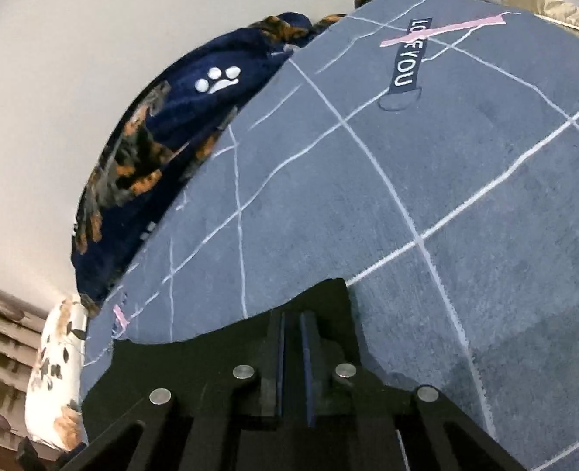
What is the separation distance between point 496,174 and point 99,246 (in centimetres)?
59.6

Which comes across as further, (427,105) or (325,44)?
(325,44)

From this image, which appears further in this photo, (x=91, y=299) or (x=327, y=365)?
(x=91, y=299)

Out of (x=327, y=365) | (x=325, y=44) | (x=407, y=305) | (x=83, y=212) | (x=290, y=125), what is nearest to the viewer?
(x=327, y=365)

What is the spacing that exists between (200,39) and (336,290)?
49.0 centimetres

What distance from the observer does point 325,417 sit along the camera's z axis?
0.060 metres

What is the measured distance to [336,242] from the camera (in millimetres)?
155

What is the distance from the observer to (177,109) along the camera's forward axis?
34.5 centimetres

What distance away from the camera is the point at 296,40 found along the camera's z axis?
1.242 ft

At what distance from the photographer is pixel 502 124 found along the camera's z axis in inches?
4.12

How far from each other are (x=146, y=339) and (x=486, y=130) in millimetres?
391

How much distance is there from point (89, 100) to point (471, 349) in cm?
66.2

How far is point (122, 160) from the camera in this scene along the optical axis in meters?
0.369

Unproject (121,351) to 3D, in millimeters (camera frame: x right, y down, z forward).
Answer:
(-230, 155, 289)

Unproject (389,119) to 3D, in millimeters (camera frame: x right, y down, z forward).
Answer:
(69, -81, 166)

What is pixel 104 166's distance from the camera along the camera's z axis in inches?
17.69

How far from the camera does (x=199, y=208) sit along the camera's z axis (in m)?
0.313
